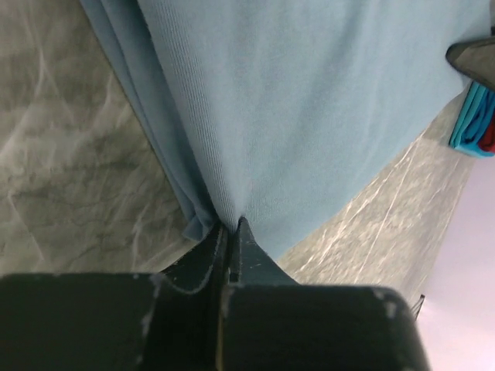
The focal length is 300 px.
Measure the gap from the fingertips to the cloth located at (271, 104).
6.2 cm.
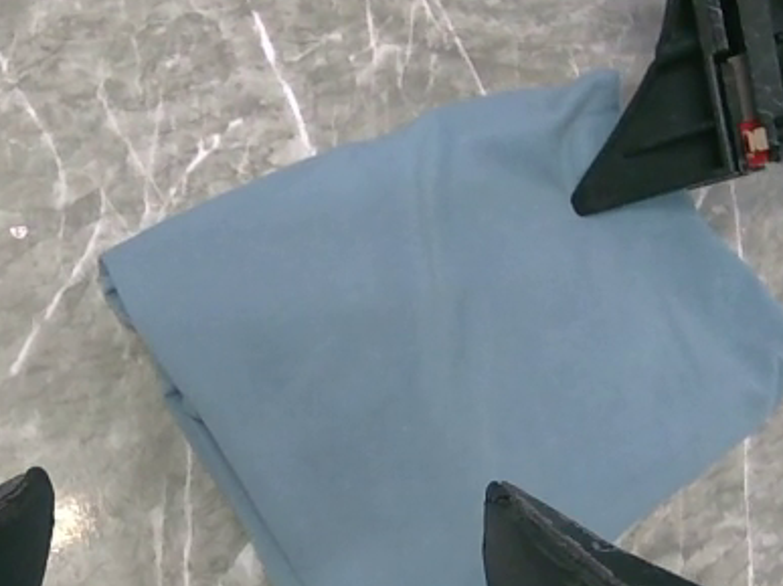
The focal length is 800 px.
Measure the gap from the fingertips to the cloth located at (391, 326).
22.0 cm.
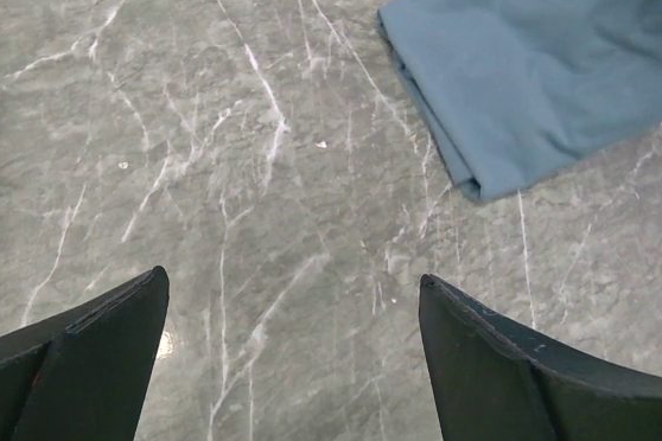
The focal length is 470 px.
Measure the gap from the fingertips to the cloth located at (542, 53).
44.4 cm.
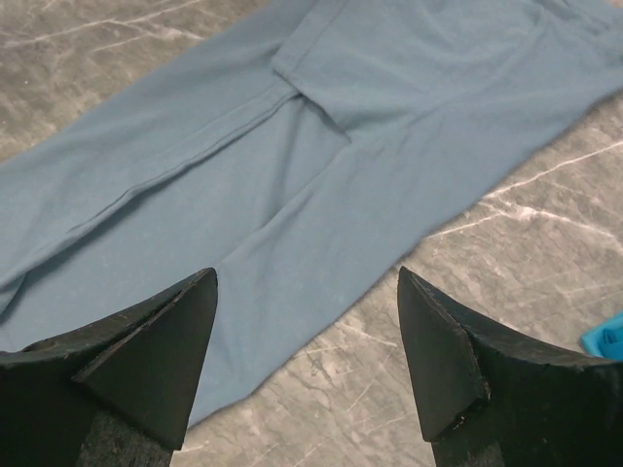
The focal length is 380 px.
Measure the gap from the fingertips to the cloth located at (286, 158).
22.2 cm.
